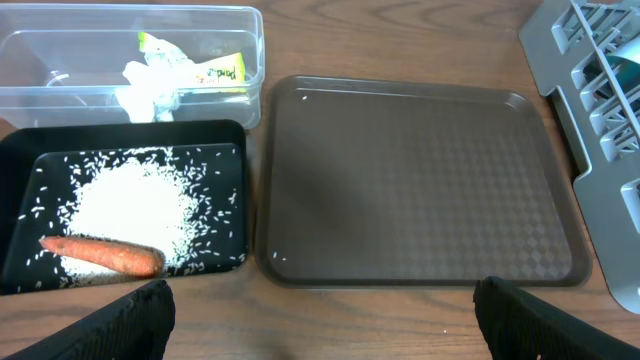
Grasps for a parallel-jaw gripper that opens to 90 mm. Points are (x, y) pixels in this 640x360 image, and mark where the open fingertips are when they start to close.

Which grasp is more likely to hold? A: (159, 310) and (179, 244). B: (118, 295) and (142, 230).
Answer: B

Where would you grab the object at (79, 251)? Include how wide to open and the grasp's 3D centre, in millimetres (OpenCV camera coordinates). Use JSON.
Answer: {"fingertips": [[92, 275], [112, 233]], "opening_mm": 46, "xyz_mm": [-238, 80, 349]}

